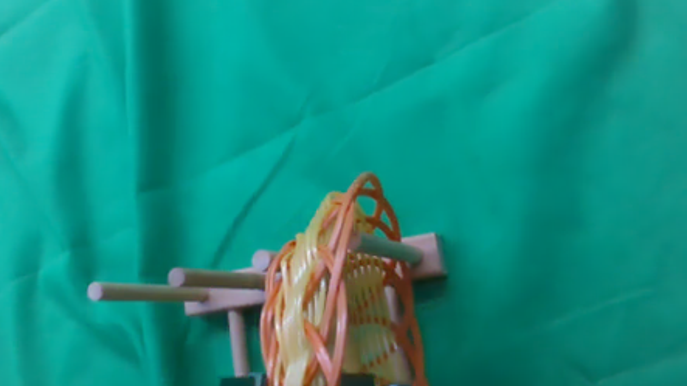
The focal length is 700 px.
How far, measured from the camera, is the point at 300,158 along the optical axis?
41.1 cm

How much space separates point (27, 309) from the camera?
0.472 meters

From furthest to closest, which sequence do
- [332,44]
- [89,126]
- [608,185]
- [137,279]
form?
[89,126] > [137,279] > [332,44] > [608,185]

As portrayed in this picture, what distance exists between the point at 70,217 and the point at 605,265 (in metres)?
0.335

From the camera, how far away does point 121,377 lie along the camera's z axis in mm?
439

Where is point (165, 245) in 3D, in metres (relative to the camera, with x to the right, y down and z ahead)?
(-0.113, 0.033, 0.438)

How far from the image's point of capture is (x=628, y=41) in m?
0.355

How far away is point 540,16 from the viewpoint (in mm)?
371

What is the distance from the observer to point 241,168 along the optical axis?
1.394 feet

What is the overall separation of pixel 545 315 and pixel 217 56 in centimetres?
24.7

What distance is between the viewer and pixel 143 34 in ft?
1.516

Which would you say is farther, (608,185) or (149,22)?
(149,22)

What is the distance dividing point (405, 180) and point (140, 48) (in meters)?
0.206

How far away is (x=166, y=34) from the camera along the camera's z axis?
0.456 meters

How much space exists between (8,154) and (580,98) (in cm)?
38.5

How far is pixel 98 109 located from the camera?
0.470 metres

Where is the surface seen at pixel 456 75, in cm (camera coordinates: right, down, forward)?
(6.1, -6.4, 38.3)

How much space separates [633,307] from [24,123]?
16.14 inches

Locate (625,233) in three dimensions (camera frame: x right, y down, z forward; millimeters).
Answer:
(135, 19, 345)

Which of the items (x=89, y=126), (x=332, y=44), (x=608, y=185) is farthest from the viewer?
(x=89, y=126)

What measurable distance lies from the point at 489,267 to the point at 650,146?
0.316ft

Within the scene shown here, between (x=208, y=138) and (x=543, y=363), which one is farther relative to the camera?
(x=208, y=138)

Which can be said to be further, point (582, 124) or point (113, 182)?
point (113, 182)
